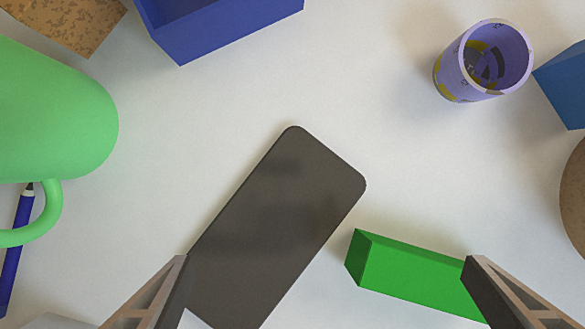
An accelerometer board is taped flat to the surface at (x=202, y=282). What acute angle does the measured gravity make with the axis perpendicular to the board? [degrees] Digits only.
0
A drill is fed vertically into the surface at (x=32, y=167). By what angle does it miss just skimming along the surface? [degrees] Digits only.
0
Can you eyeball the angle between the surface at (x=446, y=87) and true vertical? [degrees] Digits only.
5
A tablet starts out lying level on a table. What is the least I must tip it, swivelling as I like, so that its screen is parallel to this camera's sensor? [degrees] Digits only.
2
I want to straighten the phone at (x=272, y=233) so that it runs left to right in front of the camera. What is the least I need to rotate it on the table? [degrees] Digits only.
52
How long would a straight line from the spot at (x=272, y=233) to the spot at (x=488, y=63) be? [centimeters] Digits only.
21.4
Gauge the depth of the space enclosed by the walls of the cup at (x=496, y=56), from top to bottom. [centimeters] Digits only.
3.6
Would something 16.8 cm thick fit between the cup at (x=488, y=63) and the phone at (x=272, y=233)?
no
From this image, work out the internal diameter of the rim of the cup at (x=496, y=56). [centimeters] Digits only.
4.6
